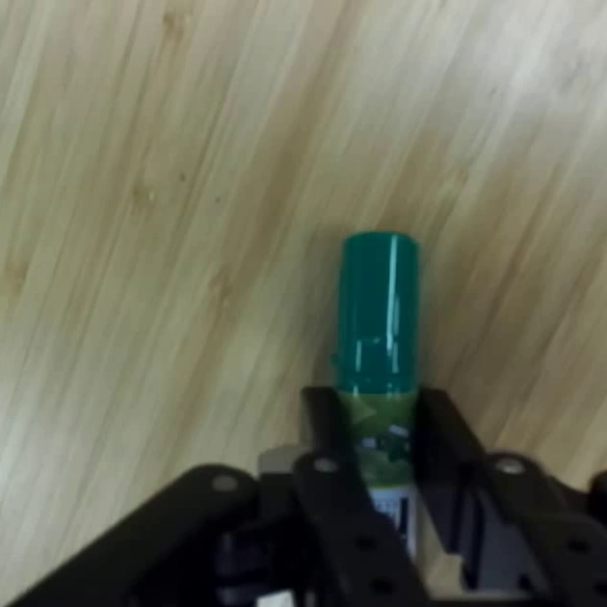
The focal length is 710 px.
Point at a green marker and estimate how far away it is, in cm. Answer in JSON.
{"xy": [380, 276], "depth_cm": 15.4}
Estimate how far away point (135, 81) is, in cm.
17.0
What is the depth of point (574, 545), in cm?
9.7
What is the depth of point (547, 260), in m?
0.159
